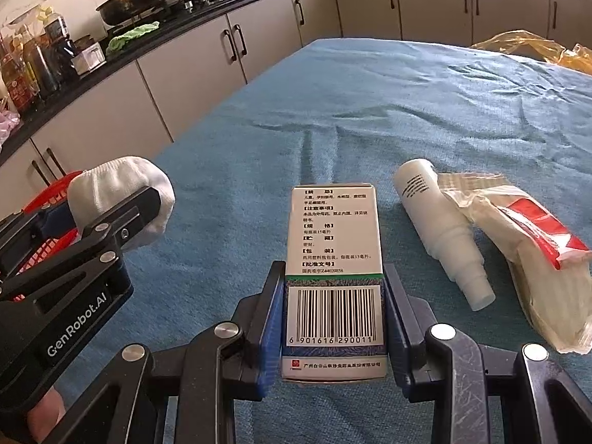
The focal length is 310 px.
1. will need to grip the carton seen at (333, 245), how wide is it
About 33 mm
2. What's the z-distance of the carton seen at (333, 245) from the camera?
About 113 mm
